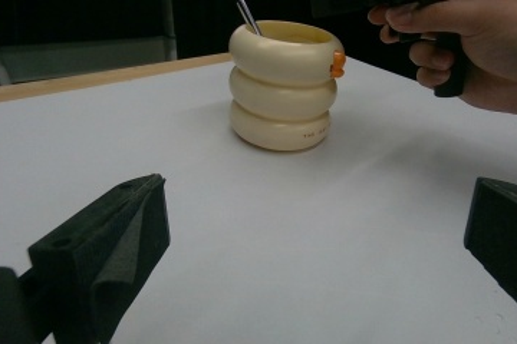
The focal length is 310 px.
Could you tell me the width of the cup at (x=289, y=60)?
93 mm.
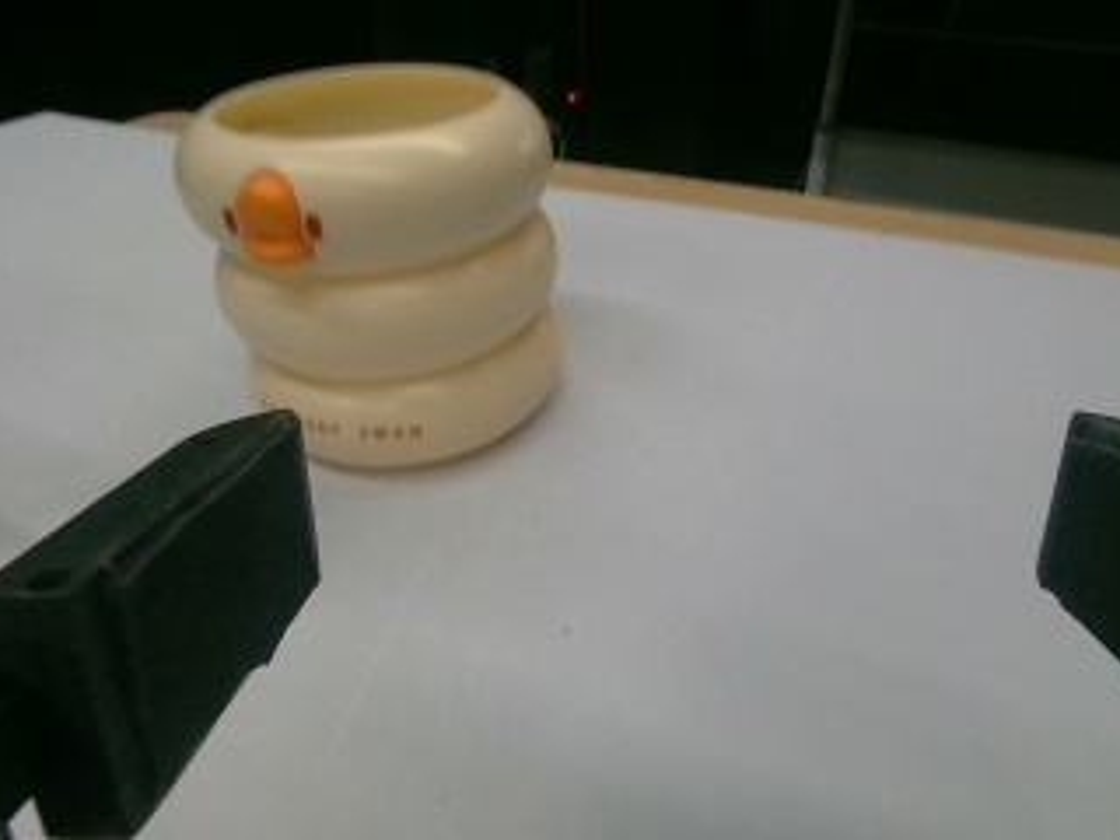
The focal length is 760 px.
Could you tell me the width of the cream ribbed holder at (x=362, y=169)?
94 mm.
